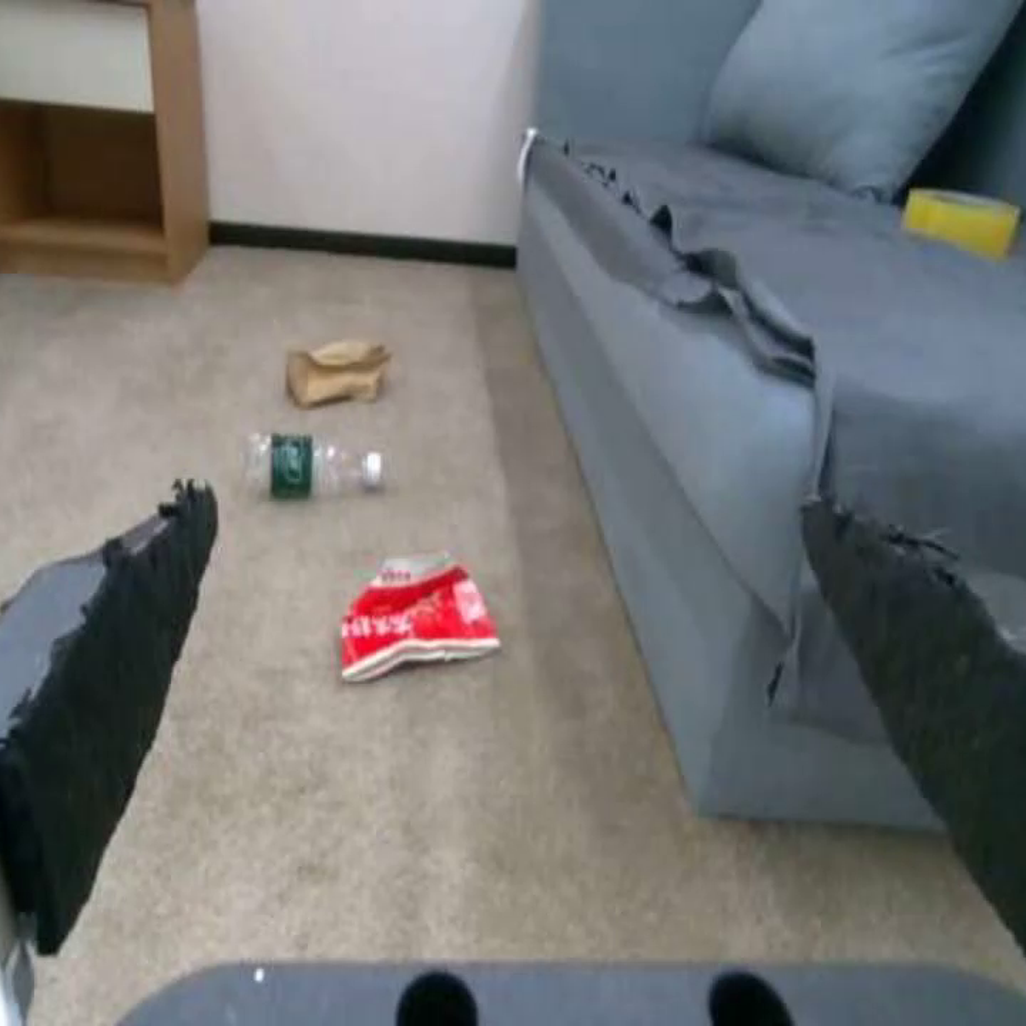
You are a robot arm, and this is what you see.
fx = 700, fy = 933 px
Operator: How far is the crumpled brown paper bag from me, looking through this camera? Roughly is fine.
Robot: approx. 1.17 m
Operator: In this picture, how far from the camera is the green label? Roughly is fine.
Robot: approx. 0.91 m
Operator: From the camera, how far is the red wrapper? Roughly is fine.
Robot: approx. 0.73 m
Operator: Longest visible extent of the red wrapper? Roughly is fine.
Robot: approx. 0.16 m
